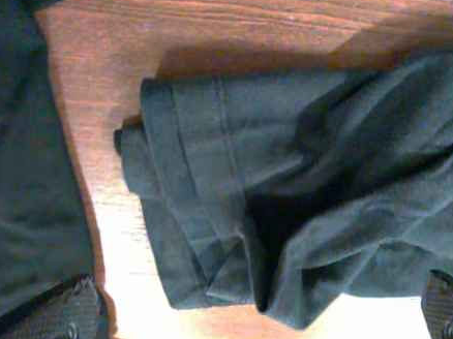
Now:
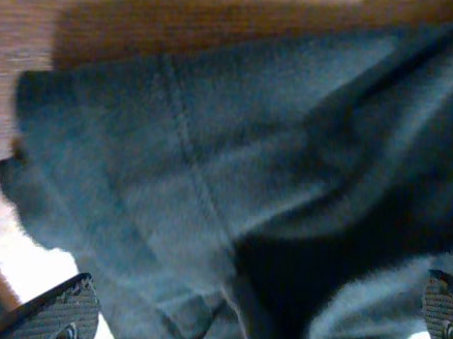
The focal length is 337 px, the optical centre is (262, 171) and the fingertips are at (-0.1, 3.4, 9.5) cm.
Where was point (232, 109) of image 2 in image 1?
[251, 106]
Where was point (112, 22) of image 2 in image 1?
[192, 57]
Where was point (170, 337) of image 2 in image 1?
[195, 274]
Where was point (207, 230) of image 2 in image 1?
[230, 178]
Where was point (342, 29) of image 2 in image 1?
[318, 68]
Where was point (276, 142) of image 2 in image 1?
[276, 129]
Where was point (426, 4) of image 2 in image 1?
[368, 57]
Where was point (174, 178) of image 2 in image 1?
[215, 141]
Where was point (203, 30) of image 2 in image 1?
[240, 64]
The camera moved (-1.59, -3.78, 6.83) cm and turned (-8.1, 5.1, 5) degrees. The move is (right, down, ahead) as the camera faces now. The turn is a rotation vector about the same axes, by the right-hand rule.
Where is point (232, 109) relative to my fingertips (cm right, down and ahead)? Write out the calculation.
Match in image 1: (251, 106)
Lens distortion: small
With the camera's turn undone = (251, 106) rotated by (8.1, -5.1, -5) degrees = (212, 57)
Disparity in y = 57 - 109 = -52 px
Pixels from centre = 57 - 171 = -114 px
Depth = (focal length · move down - pixels from centre · move ahead) / disparity = (337 · (-3.78) - (-114) · 6.83) / (-52) = (-1273.86 - (-778.62)) / (-52) = -495.24 / (-52) = 9.5 cm
Right of the camera = (x - centre x) · depth / focal length = (232 - 262) · 9.5 / 337 = -0.8 cm
Down from the camera = (y - centre y) · depth / focal length = (109 - 171) · 9.5 / 337 = -1.7 cm
Offset = (right, down, depth) - fingertips = (-0.8, -1.7, 9.5) - (-0.1, 3.4, 9.5) = (-0.7, -5.1, 0.0) cm
Would closing now pinch that exact spot? no
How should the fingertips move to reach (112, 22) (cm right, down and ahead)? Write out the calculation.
Match in image 1: (192, 57)
Lens distortion: small
With the camera's turn undone = (192, 57) rotated by (8.1, -5.1, -5) degrees = (142, 6)
Disparity in x = 142 - 112 = 30 px
Pixels from centre = 142 - 262 = -120 px
Depth = (focal length · move right - pixels from centre · move ahead) / disparity = (337 · (-1.59) - (-120) · 6.83) / 30 = (-535.83 - (-819.6)) / 30 = 283.77 / 30 = 9.5 cm
Right of the camera = (x - centre x) · depth / focal length = (112 - 262) · 9.5 / 337 = -4.2 cm
Down from the camera = (y - centre y) · depth / focal length = (22 - 171) · 9.5 / 337 = -4.2 cm
Offset = (right, down, depth) - fingertips = (-4.2, -4.2, 9.5) - (-0.1, 3.4, 9.5) = (-4.1, -7.6, 0.0) cm
Would closing now pinch that exact spot? no
